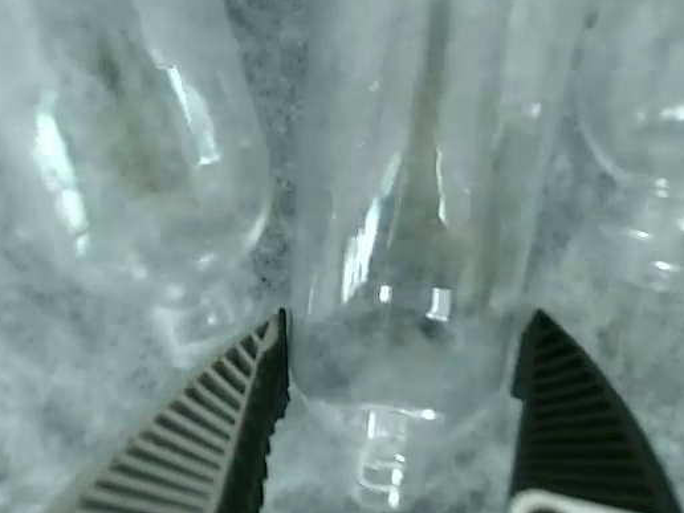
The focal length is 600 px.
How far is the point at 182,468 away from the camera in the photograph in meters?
0.089

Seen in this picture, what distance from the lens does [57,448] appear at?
0.153 metres

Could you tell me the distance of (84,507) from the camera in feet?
0.268

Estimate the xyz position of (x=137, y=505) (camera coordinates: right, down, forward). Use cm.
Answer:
(-2.8, 3.4, 8.2)

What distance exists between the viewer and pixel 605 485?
0.082 meters

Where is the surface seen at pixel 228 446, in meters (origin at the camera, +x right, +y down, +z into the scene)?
(-0.018, 0.029, 0.093)

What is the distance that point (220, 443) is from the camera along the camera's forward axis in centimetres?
9.3

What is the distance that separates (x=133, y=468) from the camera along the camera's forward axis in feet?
0.289

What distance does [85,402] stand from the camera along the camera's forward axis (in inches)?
5.87

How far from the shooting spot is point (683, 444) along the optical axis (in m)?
0.145

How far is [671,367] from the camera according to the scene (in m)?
0.138
